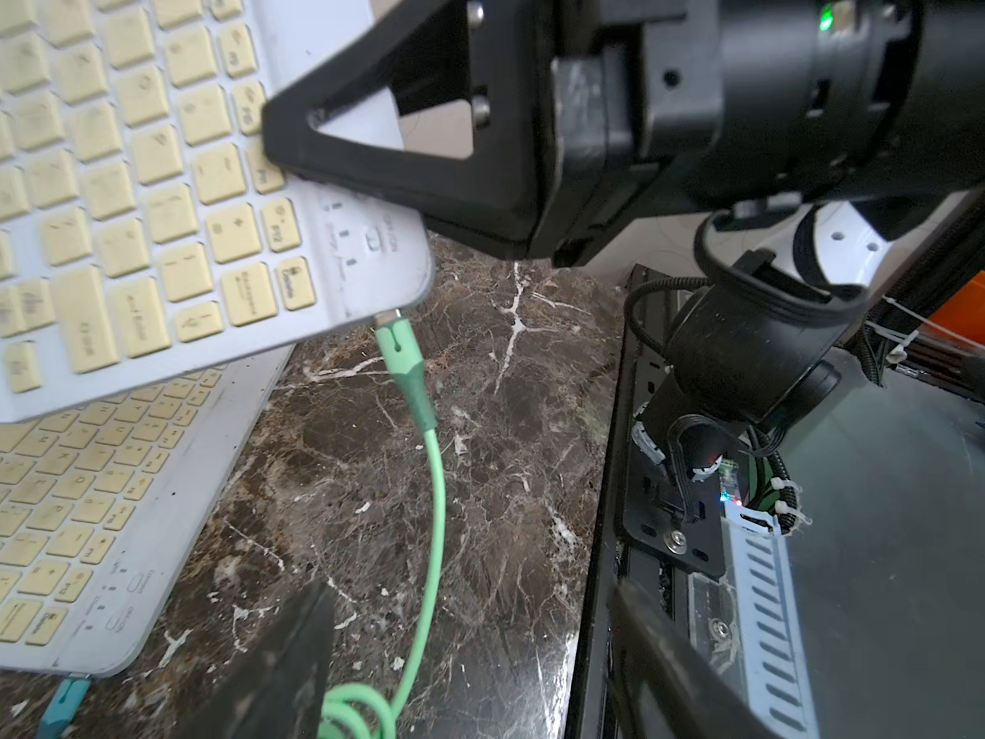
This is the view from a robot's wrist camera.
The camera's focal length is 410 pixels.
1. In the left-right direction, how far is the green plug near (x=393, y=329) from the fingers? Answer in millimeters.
Maybe 22 mm left.
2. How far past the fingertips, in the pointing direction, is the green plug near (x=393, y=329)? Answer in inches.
Estimated 2 in.
